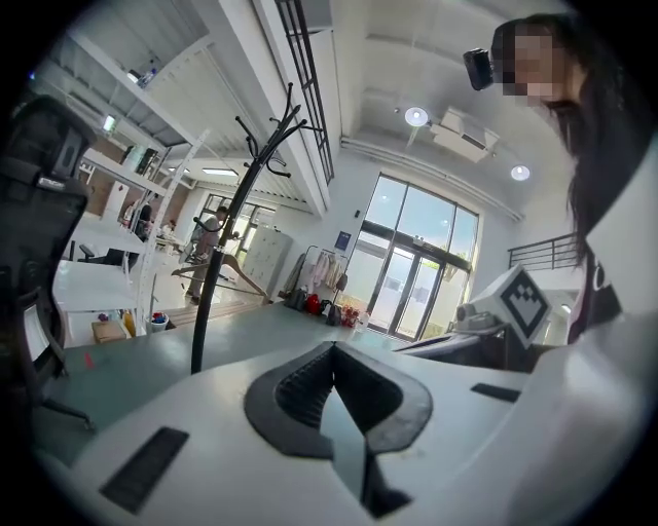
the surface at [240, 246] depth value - 441 cm
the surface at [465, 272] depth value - 378 cm
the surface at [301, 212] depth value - 408 cm
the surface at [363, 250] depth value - 401 cm
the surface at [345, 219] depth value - 394 cm
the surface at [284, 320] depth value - 261 cm
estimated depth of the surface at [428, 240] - 395 cm
